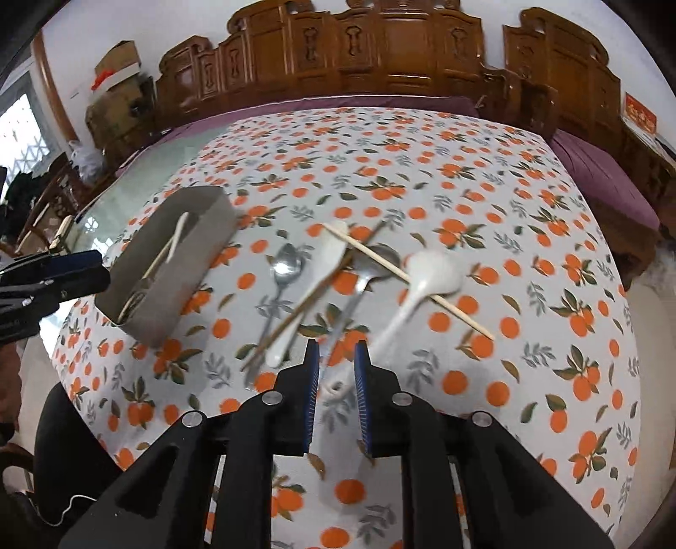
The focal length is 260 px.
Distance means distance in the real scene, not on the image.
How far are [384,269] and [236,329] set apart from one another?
0.499 feet

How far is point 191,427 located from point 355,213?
0.277 metres

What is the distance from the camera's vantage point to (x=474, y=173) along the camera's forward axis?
1.068 feet

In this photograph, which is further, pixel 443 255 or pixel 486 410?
pixel 443 255

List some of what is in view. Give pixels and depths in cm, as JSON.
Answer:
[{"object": "orange-printed white tablecloth", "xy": [421, 178], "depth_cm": 32.7}]

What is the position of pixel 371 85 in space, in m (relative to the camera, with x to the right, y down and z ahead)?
(0.163, -0.932, 0.949)

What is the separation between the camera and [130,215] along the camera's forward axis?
1.446 ft

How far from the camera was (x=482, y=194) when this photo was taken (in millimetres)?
294

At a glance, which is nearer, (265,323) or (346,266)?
(265,323)

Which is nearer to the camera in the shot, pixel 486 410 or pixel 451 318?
pixel 486 410

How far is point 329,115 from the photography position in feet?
1.736

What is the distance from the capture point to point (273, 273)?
264mm

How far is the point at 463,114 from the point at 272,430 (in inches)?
42.47

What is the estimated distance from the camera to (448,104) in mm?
800

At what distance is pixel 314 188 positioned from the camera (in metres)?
0.341

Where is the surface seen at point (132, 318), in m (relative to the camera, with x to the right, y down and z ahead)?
(-0.193, 0.032, 0.190)

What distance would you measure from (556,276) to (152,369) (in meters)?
0.449

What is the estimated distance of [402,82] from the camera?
0.895 meters
